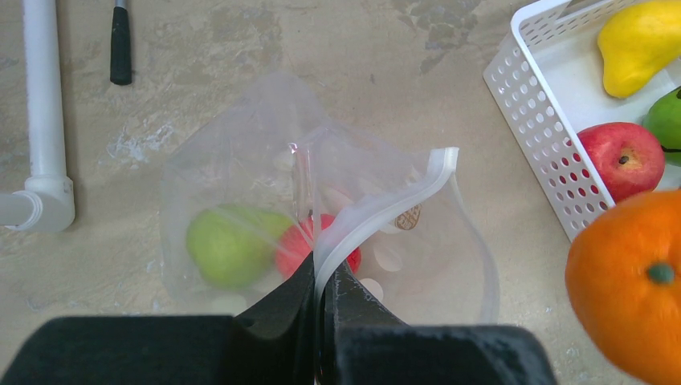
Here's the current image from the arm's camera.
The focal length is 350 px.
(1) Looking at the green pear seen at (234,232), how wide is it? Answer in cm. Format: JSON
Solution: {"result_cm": 7.3}
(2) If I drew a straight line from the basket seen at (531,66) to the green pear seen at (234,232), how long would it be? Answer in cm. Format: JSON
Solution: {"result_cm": 27.5}
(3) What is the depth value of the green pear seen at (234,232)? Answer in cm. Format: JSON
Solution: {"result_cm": 27.1}
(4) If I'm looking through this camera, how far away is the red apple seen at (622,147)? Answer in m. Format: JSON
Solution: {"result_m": 0.291}
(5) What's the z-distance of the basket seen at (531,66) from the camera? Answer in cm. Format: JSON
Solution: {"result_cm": 28.0}
